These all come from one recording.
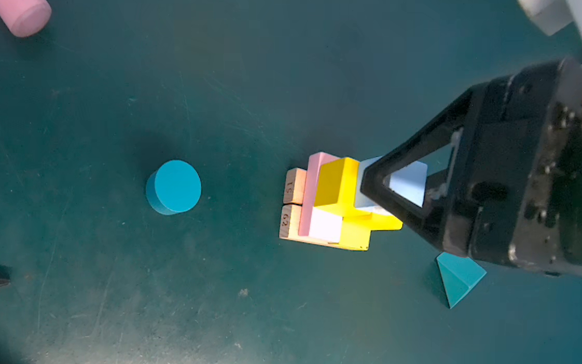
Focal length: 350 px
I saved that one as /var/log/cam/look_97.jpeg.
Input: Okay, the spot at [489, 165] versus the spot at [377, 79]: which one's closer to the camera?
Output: spot at [489, 165]
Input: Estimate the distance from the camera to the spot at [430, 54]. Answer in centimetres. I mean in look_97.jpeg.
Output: 39.8
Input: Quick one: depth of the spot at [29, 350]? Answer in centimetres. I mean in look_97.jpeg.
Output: 17.7
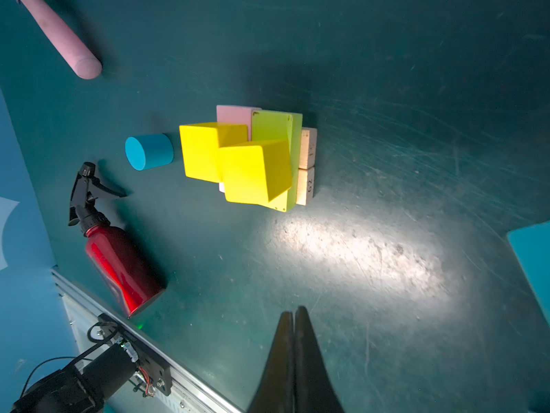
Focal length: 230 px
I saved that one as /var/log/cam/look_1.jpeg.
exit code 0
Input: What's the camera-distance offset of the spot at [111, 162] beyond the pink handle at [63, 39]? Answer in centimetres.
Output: 7.2
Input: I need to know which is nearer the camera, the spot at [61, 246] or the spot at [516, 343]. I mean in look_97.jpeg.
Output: spot at [61, 246]
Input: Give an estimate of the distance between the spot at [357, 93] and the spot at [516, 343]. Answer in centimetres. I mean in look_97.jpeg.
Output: 35.5
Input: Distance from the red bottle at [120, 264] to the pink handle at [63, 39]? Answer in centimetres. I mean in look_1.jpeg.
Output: 23.8
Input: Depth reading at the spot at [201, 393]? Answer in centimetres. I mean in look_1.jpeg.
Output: 38.1
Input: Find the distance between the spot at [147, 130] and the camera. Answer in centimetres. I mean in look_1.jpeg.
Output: 25.3
